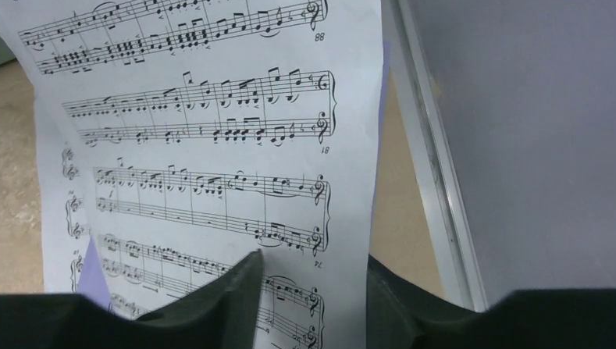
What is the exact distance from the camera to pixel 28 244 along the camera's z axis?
25.1 centimetres

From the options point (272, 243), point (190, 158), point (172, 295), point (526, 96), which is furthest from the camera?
point (526, 96)

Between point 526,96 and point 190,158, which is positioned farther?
point 526,96

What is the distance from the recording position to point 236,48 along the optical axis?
0.13m

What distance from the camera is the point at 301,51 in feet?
0.39

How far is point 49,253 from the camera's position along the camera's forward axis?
25.0 centimetres

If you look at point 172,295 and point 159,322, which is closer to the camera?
point 159,322

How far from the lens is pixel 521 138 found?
23.7 centimetres

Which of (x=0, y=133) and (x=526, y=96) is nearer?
(x=526, y=96)

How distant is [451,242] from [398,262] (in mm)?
54

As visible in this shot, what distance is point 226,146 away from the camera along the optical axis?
0.15 m

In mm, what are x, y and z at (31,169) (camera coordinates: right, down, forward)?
(-212, -4, 260)

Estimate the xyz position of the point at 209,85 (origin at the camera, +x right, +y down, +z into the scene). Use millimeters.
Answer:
(-41, -37, 143)

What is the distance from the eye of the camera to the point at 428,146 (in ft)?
1.00

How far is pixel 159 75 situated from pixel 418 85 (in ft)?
0.78

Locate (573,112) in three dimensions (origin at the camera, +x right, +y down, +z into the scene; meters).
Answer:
(0.156, -0.036, 0.195)

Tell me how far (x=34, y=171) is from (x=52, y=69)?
12.1cm

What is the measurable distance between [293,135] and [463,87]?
22.5 centimetres

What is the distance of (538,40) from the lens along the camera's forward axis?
0.21 m

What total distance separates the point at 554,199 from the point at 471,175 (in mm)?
80

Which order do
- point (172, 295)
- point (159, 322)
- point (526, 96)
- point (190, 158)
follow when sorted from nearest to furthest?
point (159, 322)
point (190, 158)
point (172, 295)
point (526, 96)

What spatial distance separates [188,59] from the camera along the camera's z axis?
0.14 meters

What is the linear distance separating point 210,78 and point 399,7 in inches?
9.99
